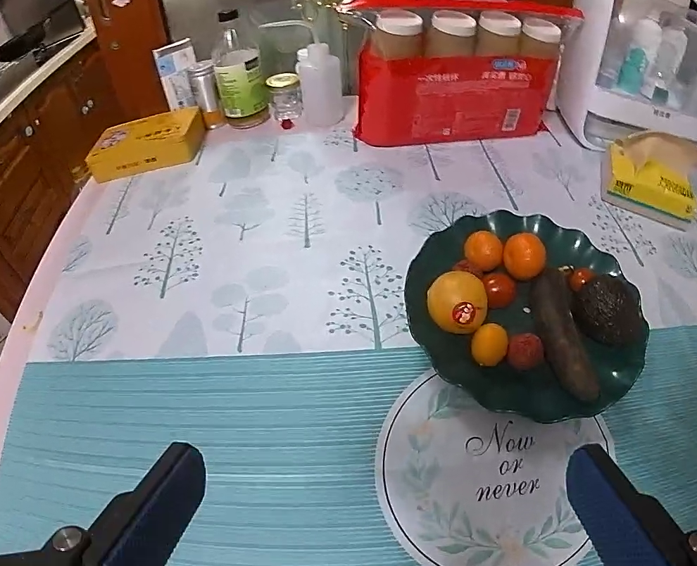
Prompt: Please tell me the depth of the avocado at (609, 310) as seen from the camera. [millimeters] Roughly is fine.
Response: 334

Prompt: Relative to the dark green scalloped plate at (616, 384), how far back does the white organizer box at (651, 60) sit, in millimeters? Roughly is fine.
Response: 183

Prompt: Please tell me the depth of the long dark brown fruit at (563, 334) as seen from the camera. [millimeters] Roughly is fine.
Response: 335

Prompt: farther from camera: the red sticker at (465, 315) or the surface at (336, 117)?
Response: surface at (336, 117)

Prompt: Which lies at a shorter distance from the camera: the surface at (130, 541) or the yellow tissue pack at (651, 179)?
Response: surface at (130, 541)

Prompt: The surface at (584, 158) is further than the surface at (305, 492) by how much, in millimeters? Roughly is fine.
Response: 269

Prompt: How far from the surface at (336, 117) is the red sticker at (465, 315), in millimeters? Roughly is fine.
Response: 428

